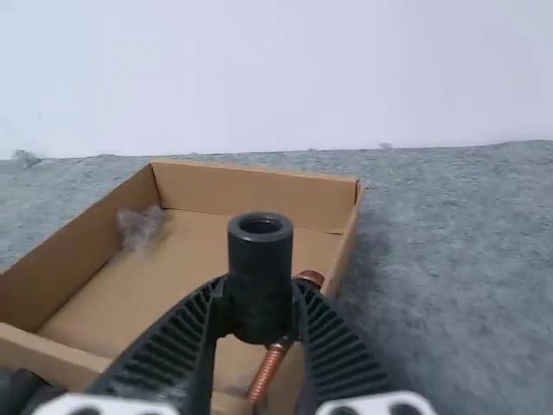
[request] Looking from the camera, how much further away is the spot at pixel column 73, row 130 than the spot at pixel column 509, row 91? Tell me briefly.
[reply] 12.0 cm, approximately.
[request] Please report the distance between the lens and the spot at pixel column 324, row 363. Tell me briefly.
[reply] Estimated at 8.8 cm.
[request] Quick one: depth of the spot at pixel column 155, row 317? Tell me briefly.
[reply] Roughly 21.6 cm from the viewpoint.
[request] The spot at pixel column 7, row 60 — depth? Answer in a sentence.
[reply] The spot at pixel column 7, row 60 sits about 39.4 cm away.
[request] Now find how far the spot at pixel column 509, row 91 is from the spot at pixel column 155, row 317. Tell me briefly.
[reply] roughly 30.5 cm
